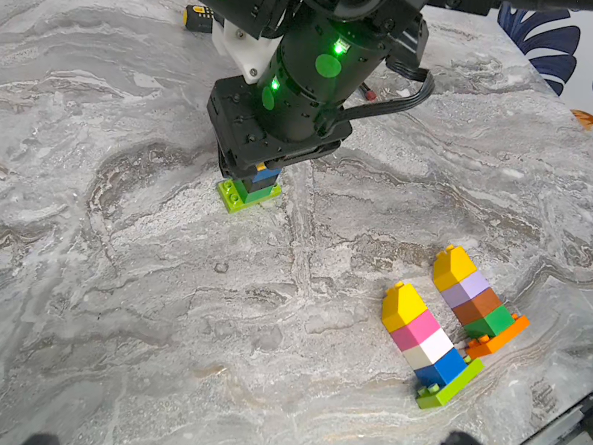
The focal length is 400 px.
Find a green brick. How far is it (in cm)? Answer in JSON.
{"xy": [488, 327], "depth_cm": 40.0}
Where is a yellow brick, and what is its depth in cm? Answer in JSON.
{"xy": [404, 306], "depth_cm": 38.8}
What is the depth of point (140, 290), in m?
0.37
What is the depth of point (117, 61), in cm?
48.0
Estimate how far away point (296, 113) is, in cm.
28.2
